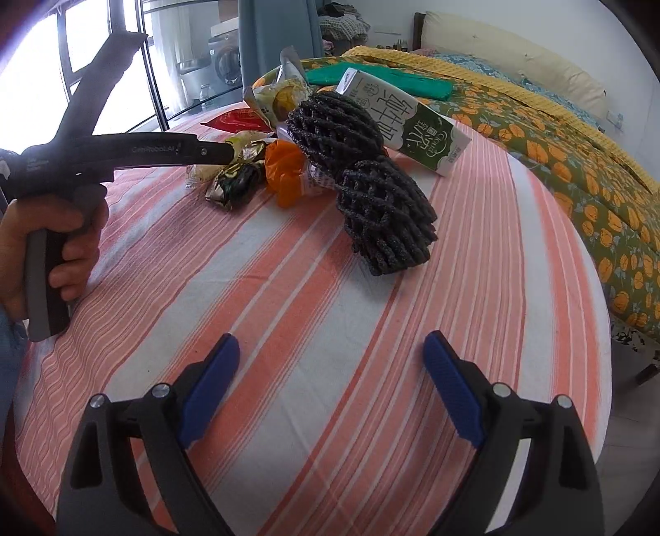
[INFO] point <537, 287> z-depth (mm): 130
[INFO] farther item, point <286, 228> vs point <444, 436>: point <286, 228>
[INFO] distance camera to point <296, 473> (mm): 78
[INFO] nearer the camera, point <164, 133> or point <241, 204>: point <164, 133>
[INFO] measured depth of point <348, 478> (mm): 77
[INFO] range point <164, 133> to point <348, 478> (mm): 199
